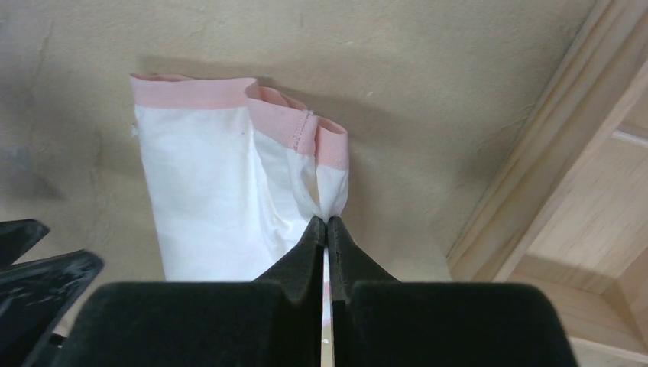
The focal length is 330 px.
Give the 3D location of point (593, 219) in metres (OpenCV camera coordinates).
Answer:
(0.161, 0.018, 0.200)

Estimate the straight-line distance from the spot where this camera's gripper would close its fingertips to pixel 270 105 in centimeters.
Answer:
5.6

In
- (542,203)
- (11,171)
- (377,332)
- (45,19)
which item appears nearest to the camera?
(377,332)

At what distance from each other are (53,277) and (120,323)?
0.16m

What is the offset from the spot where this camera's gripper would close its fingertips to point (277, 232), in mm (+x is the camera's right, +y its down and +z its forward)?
(-31, 11, 51)

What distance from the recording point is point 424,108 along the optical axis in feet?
0.58

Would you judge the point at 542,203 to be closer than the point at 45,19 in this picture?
Yes

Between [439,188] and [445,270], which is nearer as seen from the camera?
[439,188]

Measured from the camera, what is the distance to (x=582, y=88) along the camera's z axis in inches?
5.64

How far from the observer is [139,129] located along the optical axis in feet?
0.62

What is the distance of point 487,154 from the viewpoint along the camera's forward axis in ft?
0.62

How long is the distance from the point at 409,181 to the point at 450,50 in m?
0.07

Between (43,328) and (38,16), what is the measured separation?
0.505ft

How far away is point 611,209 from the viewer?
0.20 meters

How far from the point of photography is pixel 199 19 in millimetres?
164

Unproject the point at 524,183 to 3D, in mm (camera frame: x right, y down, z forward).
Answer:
(97, -3, 165)

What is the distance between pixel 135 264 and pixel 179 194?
86 mm

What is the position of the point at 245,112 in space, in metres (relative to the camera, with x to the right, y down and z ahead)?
(-0.045, -0.041, 0.176)

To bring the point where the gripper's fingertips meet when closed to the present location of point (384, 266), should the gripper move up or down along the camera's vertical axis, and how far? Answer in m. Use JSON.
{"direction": "down", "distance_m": 0.039}

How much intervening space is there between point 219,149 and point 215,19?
6.7 centimetres

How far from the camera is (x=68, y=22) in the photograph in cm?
16.9

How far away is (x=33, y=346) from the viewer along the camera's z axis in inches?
5.70

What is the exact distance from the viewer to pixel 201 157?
19.2 centimetres

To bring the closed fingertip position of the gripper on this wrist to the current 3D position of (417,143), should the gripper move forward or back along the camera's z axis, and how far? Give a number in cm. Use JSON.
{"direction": "forward", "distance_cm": 3.8}

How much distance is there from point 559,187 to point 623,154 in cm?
7.5

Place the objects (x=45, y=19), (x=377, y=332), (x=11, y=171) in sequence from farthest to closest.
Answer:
(x=11, y=171), (x=45, y=19), (x=377, y=332)

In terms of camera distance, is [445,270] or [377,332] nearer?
[377,332]
